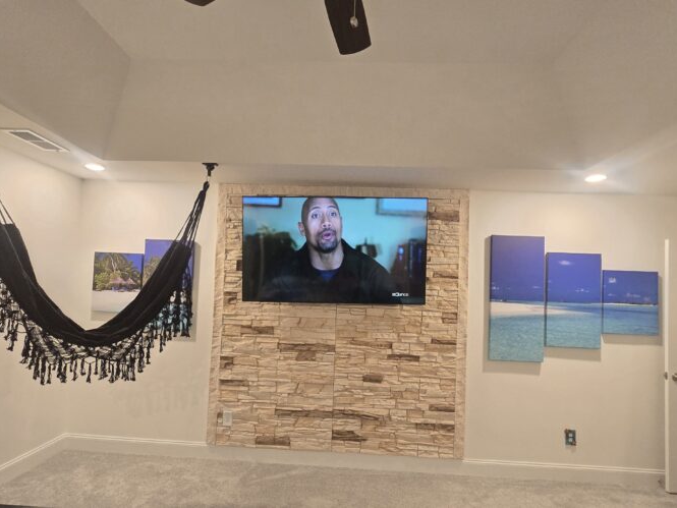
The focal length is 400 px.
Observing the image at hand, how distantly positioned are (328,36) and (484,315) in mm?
2183

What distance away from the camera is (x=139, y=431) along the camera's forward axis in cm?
308

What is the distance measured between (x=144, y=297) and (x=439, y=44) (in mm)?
2233

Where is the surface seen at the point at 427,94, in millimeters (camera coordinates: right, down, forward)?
(496, -896, 2272)

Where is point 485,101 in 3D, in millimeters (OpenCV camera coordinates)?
(819, -854, 2272)

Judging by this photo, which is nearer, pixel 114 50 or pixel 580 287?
pixel 114 50

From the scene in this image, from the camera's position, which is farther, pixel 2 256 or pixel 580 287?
pixel 580 287

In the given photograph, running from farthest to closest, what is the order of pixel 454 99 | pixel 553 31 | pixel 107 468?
pixel 107 468, pixel 454 99, pixel 553 31

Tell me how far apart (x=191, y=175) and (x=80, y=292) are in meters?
1.35

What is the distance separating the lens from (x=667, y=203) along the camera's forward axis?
3.02m

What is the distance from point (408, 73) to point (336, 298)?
1.54 metres

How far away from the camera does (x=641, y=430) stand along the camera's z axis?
294 centimetres

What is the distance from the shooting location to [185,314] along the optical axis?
2.65 m

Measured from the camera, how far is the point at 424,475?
2.90 m

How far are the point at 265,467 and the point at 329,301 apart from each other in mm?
1294

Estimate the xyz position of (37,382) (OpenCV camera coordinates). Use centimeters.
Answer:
(-215, 91, 283)

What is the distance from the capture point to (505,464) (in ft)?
9.68

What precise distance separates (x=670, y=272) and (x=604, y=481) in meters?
1.55

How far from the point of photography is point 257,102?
7.58 feet

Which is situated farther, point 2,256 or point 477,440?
point 477,440

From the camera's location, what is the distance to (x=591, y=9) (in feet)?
5.81

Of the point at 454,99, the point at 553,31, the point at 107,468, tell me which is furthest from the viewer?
the point at 107,468

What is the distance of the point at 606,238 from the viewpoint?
3039mm
